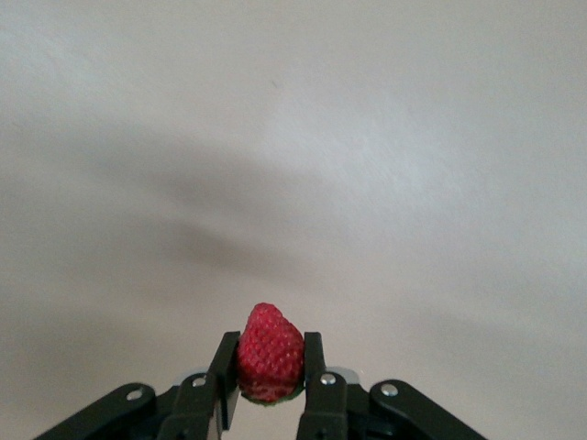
the red strawberry - width (inches) ... 1.0
lens-to-red strawberry distance (inches) ... 5.3
the red strawberry longest dimension (inches) ... 1.5
